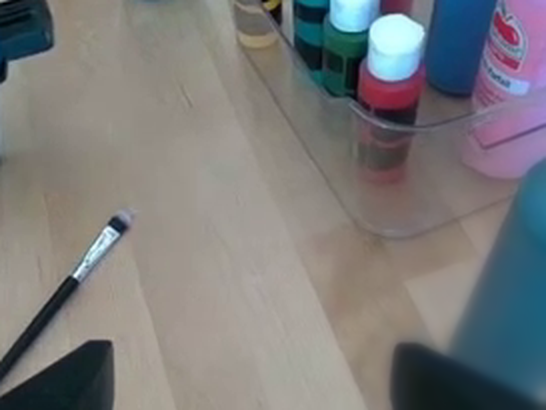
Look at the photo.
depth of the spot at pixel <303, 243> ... 39.2 cm
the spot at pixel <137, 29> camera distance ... 51.8 cm
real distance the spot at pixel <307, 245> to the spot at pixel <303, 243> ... 0.3 cm
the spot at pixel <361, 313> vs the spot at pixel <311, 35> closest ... The spot at pixel <361, 313>
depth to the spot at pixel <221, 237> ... 39.7 cm
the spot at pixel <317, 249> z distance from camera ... 38.9 cm
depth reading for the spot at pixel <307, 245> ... 39.1 cm
